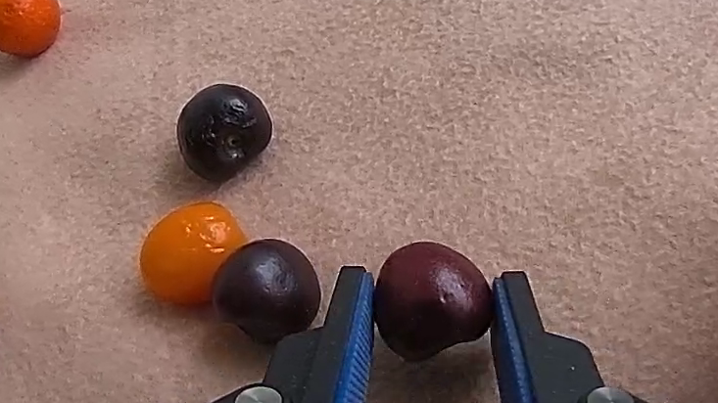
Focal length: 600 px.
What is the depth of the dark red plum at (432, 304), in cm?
12.0
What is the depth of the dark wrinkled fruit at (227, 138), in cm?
16.9
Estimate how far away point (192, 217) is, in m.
0.138
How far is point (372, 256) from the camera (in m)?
0.143
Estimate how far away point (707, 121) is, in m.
0.150
